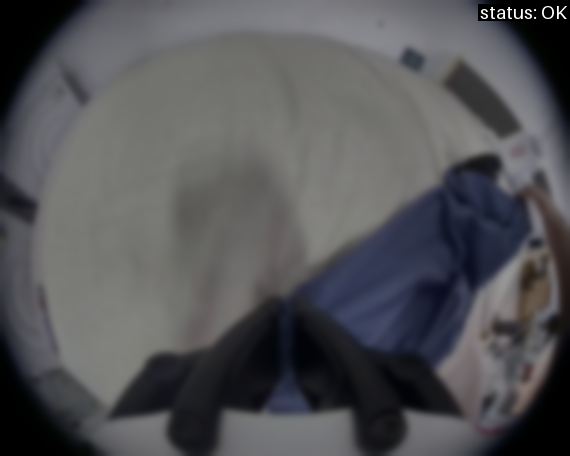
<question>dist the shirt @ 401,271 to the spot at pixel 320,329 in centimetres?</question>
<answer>11.9 cm</answer>
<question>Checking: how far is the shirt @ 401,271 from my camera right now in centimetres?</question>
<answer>13.7 cm</answer>
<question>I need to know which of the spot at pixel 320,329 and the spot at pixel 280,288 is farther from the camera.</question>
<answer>the spot at pixel 280,288</answer>
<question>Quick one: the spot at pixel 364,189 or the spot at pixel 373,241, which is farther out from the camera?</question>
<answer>the spot at pixel 364,189</answer>
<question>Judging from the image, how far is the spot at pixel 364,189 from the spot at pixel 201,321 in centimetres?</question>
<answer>20.3 cm</answer>
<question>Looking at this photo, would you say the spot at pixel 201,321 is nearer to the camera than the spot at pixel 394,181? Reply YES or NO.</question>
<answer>YES</answer>
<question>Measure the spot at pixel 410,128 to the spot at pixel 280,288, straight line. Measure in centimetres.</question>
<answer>33.4 cm</answer>
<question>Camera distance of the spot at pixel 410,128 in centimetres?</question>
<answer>21.2 cm</answer>
